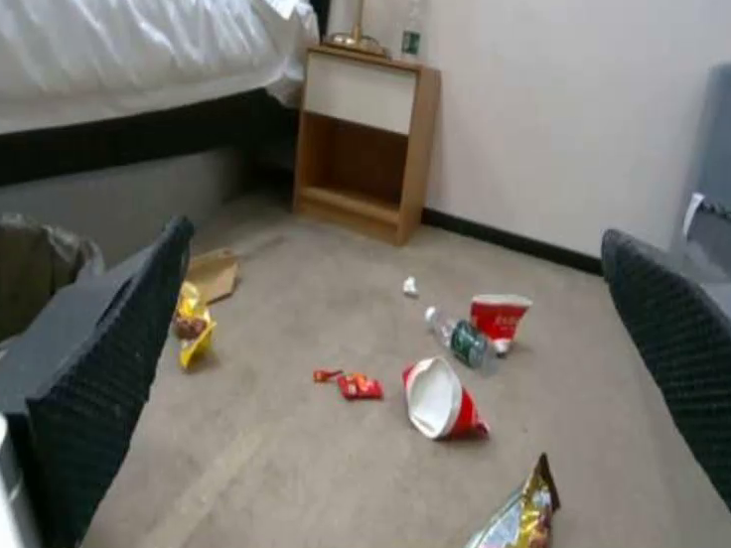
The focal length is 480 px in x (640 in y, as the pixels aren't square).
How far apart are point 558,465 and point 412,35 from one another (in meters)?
1.11

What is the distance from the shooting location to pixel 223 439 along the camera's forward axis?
694 millimetres

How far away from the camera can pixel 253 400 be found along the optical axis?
2.548ft

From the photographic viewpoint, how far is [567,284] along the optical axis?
4.911ft

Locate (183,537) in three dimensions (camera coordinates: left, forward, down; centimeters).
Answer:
(20.7, 55.1, 22.5)

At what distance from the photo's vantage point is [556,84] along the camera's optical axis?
1.51m

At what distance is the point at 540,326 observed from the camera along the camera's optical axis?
121.0cm

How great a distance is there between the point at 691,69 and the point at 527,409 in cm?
103.5

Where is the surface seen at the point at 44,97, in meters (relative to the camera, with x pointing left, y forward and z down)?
(0.530, 0.777, -0.218)

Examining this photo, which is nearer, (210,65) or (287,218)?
(210,65)

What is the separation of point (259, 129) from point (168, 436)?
0.90 metres

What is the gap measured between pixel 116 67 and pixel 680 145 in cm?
152.2

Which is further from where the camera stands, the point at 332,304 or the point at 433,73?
the point at 433,73

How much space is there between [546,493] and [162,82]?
91.7 cm

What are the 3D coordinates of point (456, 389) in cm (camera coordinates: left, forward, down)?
(-14.2, 75.7, 13.4)

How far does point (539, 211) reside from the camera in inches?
63.92

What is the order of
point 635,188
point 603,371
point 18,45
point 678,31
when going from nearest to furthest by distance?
point 18,45 < point 603,371 < point 678,31 < point 635,188

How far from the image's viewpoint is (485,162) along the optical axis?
5.390ft

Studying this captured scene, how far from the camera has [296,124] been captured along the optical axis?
160.0cm

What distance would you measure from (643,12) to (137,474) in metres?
1.55

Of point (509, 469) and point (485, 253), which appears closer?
point (509, 469)

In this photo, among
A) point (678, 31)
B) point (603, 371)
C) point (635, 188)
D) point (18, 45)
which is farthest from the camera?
point (635, 188)

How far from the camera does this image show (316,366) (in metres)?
0.89
